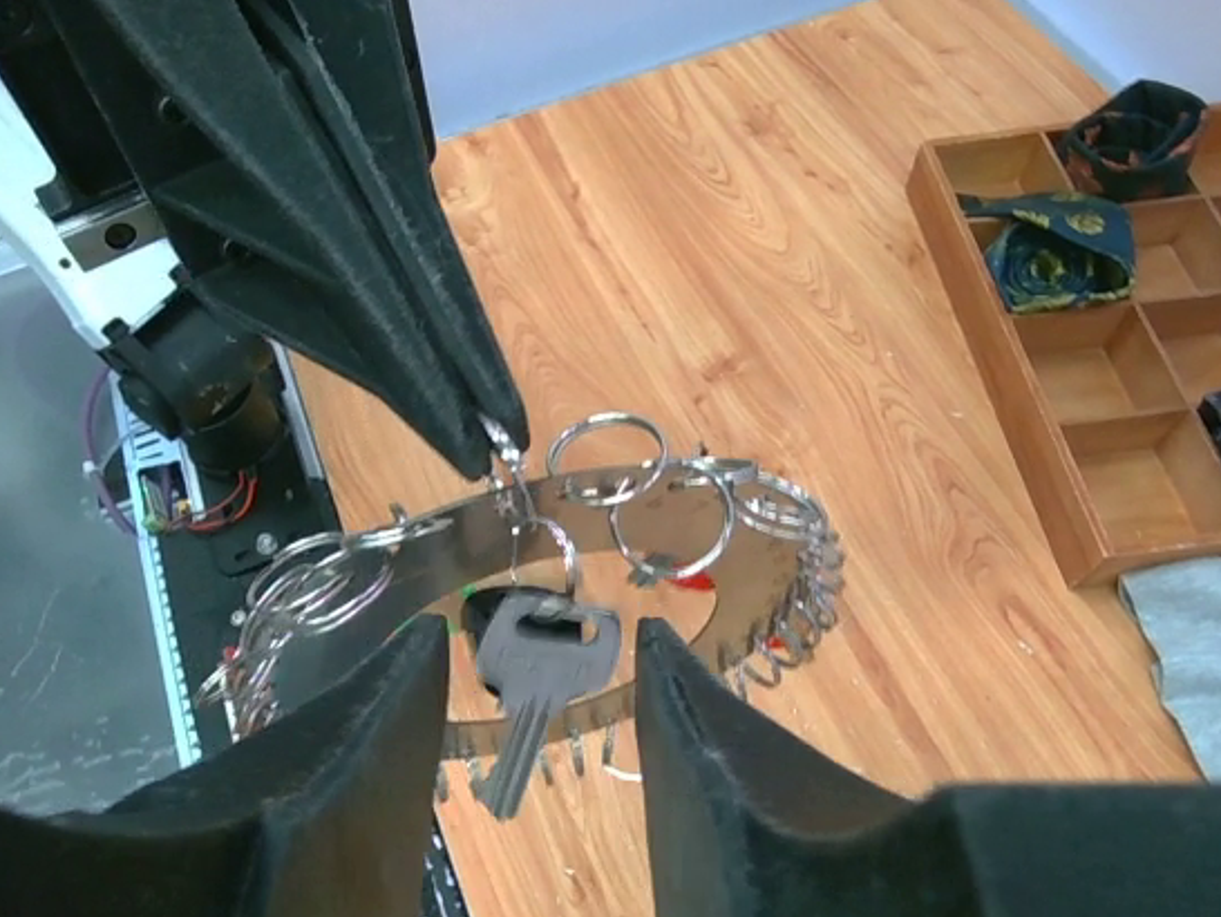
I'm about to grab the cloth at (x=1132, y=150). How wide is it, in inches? Approx. 3.1 in.
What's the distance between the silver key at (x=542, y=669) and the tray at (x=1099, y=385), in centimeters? Approx. 56.9 cm.
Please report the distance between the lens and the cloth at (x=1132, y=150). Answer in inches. Approx. 23.9 in.
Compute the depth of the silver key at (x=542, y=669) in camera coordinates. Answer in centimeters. Approx. 15.8 cm.
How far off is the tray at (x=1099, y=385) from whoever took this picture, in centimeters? Approx. 58.3 cm.
